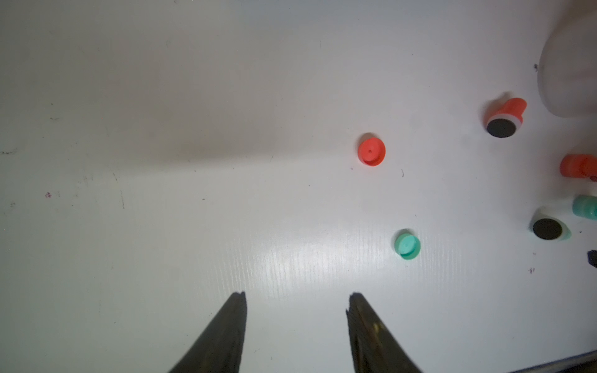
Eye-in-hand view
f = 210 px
Input: Does the small red cap located at (372,148) surpass 0.04 metres in width?
Options: Yes | No
Output: No
Input: Find the distance between the small red cap located at (372,148) and the camera.
Options: 0.21 metres | 0.10 metres
Output: 0.21 metres
